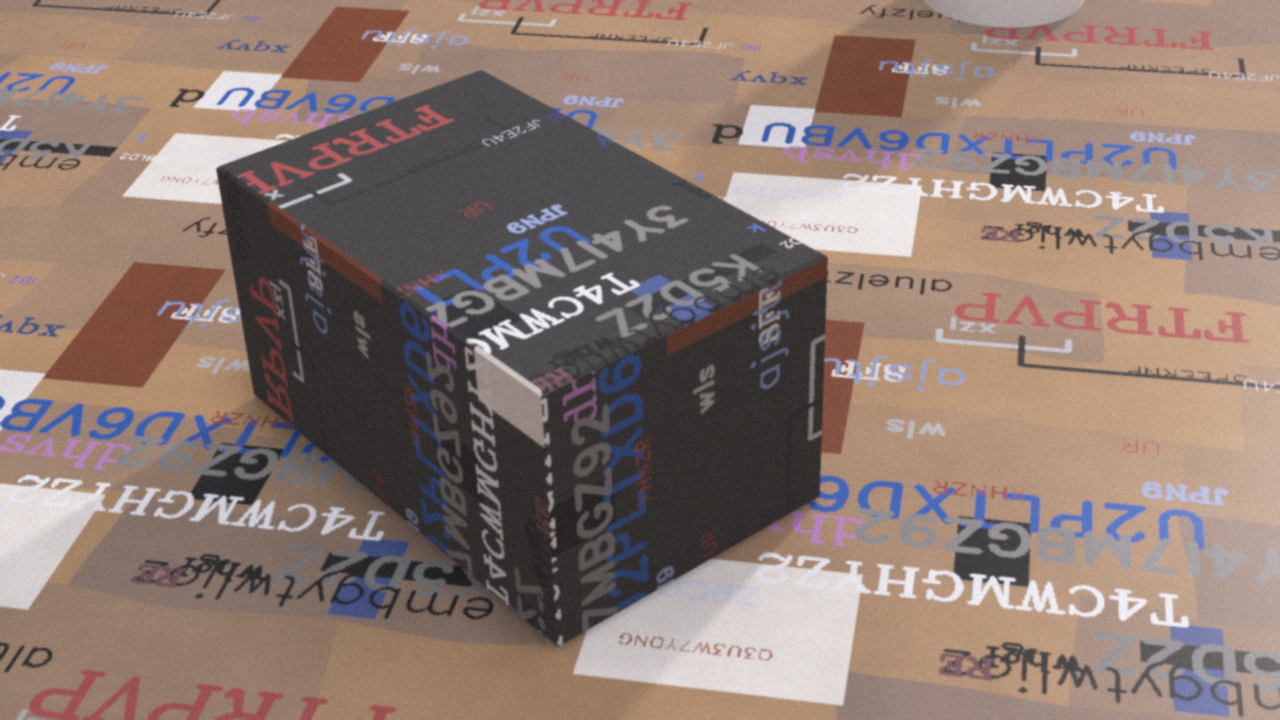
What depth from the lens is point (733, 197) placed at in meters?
0.589

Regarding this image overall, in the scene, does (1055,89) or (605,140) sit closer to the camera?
(605,140)

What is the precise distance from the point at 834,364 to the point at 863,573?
0.085m

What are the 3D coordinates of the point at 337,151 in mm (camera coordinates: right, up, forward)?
(-74, 51, 472)

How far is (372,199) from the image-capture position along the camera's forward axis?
452 mm

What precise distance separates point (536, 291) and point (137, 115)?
0.280 meters

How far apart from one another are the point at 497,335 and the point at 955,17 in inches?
13.56

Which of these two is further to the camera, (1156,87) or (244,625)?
(1156,87)

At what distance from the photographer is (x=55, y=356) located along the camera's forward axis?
1.722 ft

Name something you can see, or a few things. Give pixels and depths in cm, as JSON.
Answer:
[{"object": "box", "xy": [531, 342], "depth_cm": 39.9}]

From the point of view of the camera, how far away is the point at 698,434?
0.423m

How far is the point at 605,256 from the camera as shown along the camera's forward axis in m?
0.427

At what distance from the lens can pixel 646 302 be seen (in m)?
0.411

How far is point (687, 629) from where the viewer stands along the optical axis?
0.427 metres

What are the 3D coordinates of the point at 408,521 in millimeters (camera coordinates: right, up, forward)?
(-55, -39, 459)

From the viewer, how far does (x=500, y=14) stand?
707mm

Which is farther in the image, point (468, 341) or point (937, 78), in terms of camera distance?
point (937, 78)

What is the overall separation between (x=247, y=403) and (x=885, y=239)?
19.1cm
